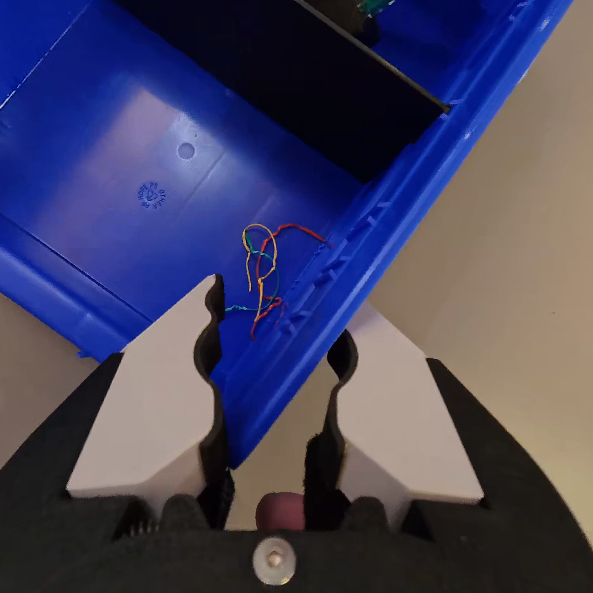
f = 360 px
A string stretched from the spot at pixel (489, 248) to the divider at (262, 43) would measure 16 cm.
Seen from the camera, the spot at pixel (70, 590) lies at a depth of 4 cm.
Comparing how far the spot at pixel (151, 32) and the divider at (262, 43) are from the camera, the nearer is the divider at (262, 43).
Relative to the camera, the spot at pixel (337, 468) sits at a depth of 7 cm.
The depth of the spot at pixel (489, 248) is 21 cm.
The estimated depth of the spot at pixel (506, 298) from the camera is 21 cm.
